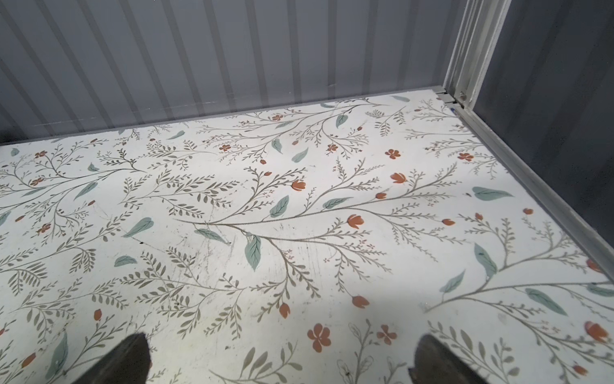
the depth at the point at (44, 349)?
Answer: ~7.5 inches
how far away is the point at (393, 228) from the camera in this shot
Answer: ~10.0 inches
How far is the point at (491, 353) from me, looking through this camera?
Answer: ~7.2 inches
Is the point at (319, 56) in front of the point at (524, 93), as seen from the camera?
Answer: no
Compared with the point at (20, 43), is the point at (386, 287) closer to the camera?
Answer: yes
